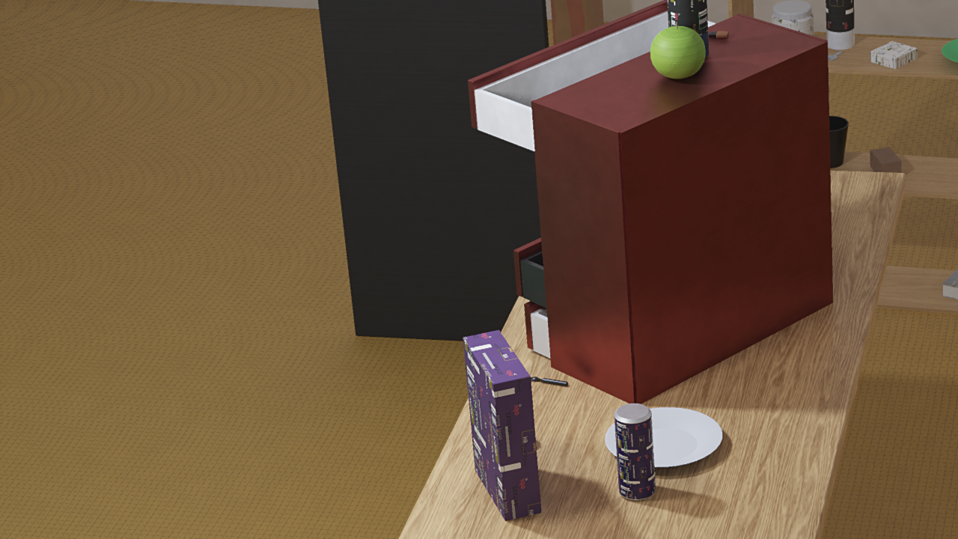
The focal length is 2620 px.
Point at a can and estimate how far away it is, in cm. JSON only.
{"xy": [635, 451], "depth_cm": 369.6}
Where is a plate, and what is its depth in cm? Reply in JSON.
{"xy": [678, 436], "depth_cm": 388.0}
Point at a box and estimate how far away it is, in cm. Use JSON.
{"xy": [502, 424], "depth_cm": 364.8}
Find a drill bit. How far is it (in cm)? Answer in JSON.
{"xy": [550, 381], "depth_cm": 405.7}
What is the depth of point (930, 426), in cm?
529.6
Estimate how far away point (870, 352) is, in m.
5.589
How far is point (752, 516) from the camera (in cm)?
367.7
